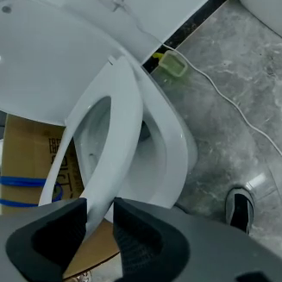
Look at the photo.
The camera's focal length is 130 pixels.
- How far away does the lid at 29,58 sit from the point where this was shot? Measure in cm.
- Approximately 21.0 centimeters.
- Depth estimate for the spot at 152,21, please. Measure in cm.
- Approximately 49.3 centimeters.
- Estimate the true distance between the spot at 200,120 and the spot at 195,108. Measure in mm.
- Approximately 63 millimeters.
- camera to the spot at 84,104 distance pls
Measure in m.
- Approximately 0.386 meters.
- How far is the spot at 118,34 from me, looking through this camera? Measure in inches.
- Approximately 18.9 inches.
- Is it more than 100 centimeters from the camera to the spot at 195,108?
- No.
